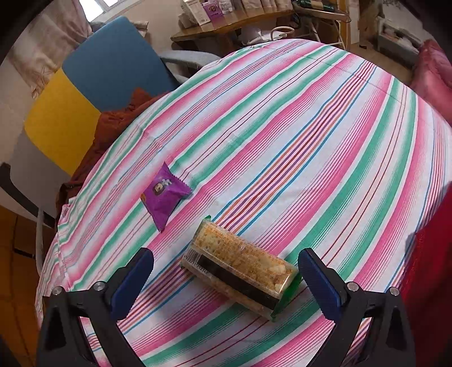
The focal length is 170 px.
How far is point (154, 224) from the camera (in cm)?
20.3
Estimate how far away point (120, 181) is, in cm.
25.8
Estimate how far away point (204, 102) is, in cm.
25.8
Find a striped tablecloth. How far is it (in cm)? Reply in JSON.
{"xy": [311, 141], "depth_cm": 17.3}
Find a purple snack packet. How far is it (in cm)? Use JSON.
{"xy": [164, 195], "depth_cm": 18.1}
